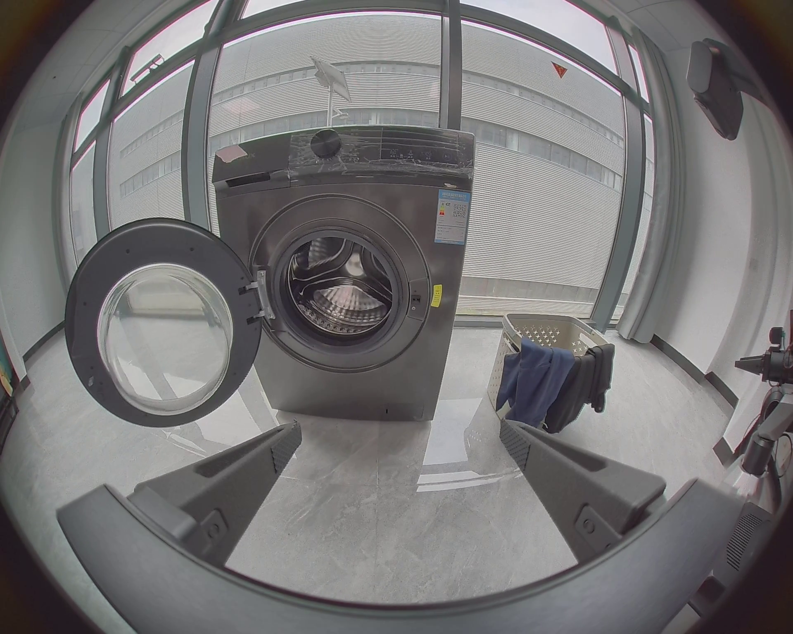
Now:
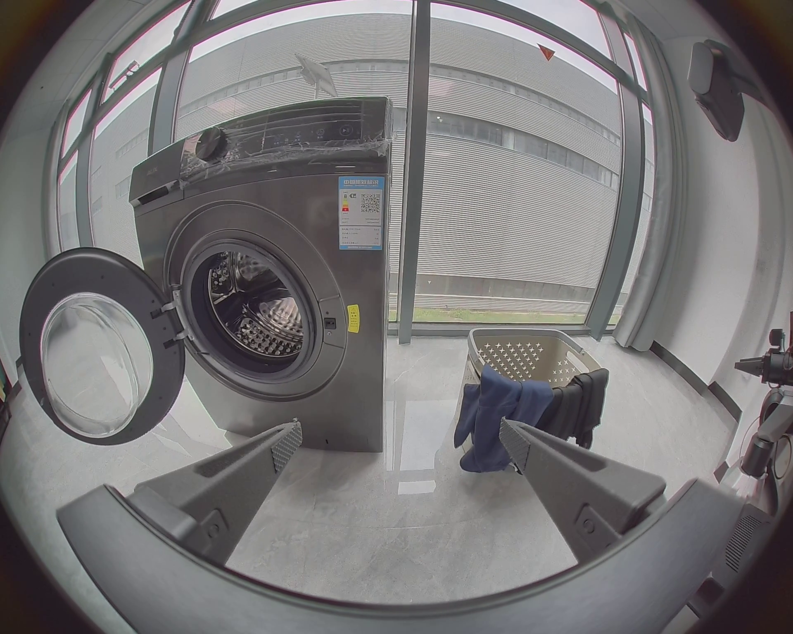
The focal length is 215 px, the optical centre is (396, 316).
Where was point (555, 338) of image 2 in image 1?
[569, 323]
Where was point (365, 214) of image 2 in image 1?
[455, 218]
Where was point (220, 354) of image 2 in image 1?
[298, 331]
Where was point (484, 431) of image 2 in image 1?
[524, 390]
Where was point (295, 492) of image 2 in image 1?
[358, 460]
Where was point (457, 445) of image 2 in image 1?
[497, 409]
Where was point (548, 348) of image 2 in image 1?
[563, 332]
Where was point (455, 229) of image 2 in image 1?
[479, 230]
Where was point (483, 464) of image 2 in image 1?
[523, 420]
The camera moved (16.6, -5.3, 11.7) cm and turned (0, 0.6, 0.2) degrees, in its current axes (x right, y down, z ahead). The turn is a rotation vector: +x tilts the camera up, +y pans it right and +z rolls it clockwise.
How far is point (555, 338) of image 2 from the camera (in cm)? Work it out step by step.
Match in image 1: (569, 323)
Lens distortion: too large to triangulate
Depth ≈ 64.5 cm
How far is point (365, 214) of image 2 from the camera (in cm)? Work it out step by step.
Match in image 1: (455, 218)
Lens distortion: too large to triangulate
Depth ≈ 30.3 cm
